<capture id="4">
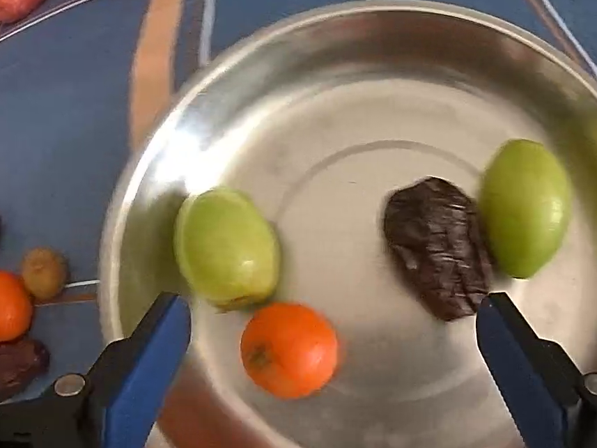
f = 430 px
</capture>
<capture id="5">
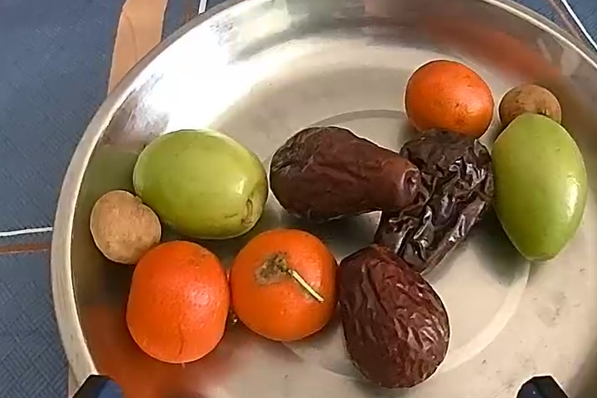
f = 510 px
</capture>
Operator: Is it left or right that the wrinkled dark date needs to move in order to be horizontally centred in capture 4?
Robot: Left.
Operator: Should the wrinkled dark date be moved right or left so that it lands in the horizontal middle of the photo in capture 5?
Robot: Left.
